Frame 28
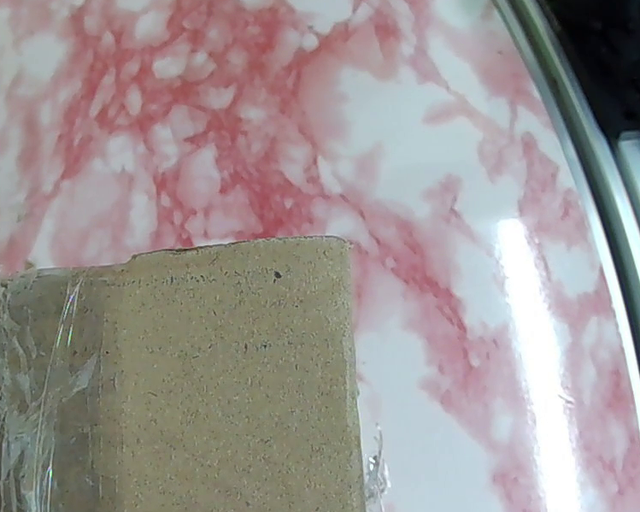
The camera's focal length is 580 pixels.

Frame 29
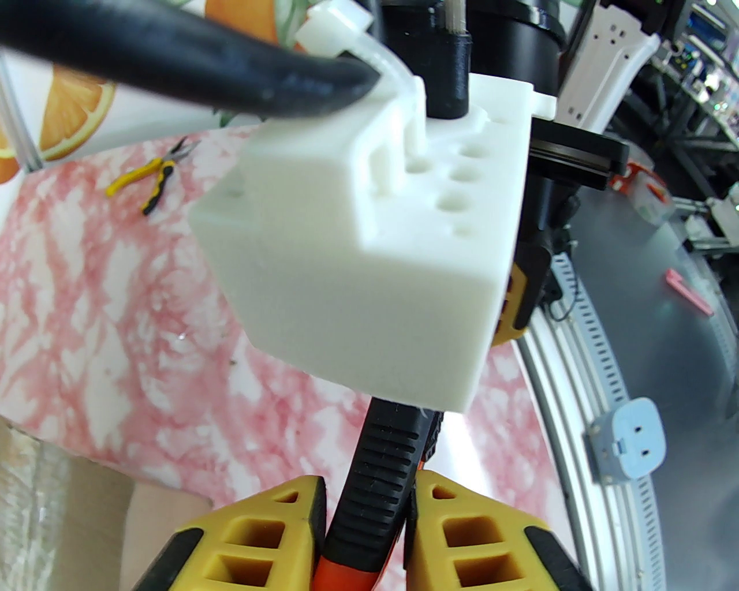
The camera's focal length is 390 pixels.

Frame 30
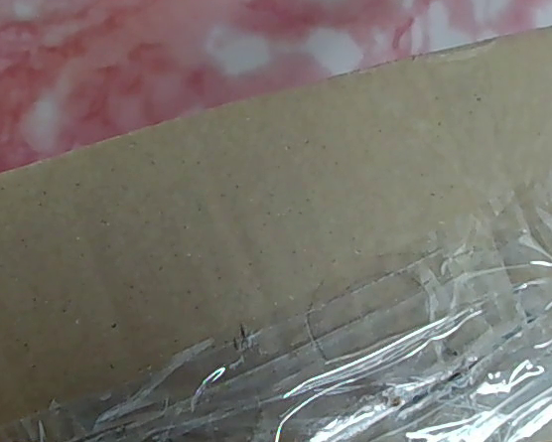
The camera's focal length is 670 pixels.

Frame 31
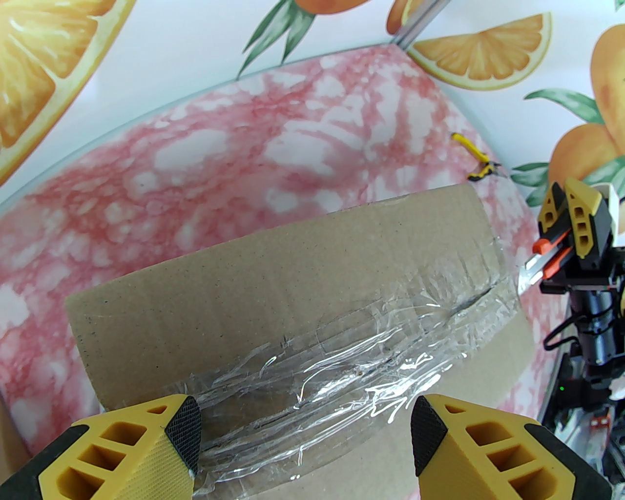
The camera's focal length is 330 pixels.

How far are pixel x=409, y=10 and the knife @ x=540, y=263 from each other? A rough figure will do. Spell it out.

five hundred seventy-eight millimetres

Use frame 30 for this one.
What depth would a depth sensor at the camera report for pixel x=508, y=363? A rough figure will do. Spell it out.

one hundred forty-one millimetres

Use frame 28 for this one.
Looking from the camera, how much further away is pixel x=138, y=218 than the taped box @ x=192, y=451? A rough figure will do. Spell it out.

one hundred ninety-six millimetres

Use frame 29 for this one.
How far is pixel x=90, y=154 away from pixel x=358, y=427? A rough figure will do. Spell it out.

five hundred eighty-nine millimetres

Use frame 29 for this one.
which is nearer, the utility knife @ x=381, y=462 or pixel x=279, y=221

pixel x=279, y=221

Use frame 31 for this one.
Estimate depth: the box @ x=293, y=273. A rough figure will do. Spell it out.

one hundred twenty-eight millimetres

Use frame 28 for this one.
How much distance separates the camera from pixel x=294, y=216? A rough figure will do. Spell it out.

two hundred eighty-one millimetres

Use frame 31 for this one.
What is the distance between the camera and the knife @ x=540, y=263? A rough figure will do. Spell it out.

one hundred ninety-three millimetres

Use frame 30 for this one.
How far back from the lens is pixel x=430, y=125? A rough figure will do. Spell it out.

one hundred forty-seven millimetres

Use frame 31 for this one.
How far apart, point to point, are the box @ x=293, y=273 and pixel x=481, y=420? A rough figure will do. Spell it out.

eighty-six millimetres

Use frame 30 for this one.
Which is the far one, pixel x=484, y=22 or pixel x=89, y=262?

pixel x=484, y=22

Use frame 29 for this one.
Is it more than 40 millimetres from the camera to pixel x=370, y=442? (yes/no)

yes

